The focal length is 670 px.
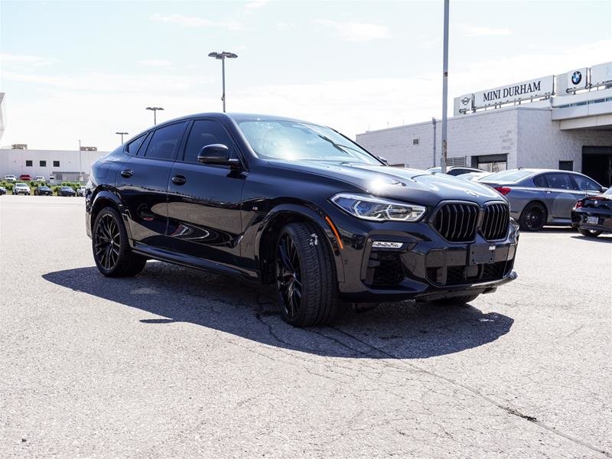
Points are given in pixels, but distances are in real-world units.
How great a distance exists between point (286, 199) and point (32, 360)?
2060 millimetres

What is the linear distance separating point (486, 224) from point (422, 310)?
40.2 inches

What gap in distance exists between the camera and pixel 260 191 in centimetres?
527

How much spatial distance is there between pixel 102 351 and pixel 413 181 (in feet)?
8.21

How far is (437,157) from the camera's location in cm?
4078

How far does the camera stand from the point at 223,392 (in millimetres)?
3559

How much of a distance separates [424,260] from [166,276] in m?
3.78

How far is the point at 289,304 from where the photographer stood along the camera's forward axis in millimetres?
5055

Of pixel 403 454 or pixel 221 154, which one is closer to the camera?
pixel 403 454

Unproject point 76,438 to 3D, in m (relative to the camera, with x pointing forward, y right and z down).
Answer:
(2.94, -1.01, 0.92)

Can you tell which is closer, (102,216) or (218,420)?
(218,420)

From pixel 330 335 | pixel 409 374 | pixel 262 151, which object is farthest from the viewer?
pixel 262 151

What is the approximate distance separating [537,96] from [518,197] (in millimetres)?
26653

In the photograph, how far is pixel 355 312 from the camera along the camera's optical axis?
552 centimetres

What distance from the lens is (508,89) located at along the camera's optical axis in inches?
1650

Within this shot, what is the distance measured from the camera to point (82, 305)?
19.3 feet

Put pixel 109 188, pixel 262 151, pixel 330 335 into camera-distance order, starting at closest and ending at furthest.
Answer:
1. pixel 330 335
2. pixel 262 151
3. pixel 109 188

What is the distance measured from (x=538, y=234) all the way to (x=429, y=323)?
34.0 ft

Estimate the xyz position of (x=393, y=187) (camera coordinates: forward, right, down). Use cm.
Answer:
(476, 62, -30)

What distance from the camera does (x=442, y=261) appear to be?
4.68m

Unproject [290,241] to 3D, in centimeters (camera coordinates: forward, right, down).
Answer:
(504, -12, 9)

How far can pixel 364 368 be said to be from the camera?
4.02m

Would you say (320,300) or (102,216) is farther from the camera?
(102,216)
